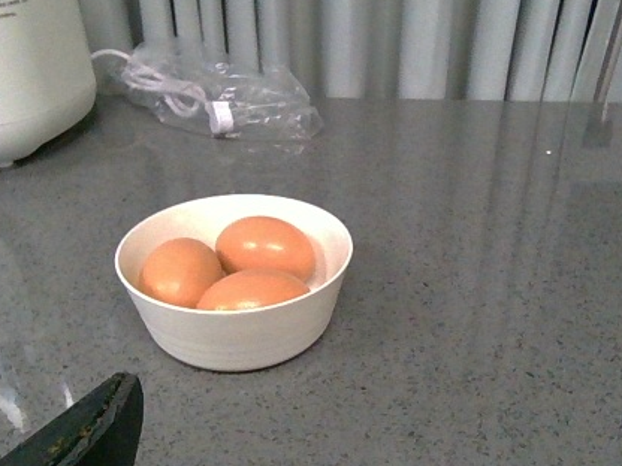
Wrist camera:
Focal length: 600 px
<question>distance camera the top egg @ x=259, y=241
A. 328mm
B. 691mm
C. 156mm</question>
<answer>A</answer>
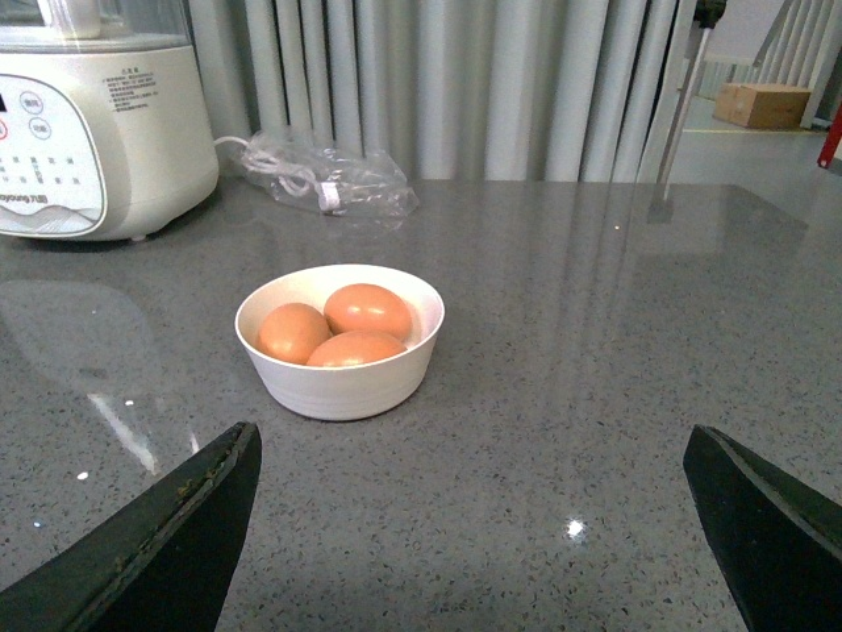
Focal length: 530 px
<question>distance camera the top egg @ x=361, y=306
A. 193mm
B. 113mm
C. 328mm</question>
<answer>C</answer>
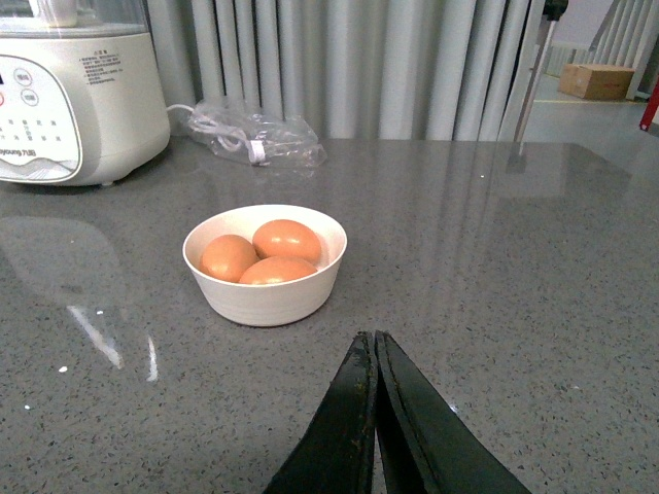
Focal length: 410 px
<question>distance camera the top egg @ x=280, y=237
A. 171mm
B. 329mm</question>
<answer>B</answer>
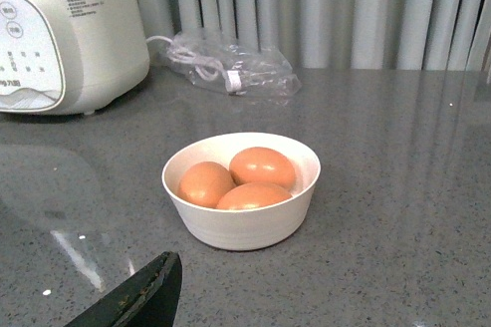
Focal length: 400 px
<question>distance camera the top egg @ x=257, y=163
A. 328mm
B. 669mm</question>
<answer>A</answer>
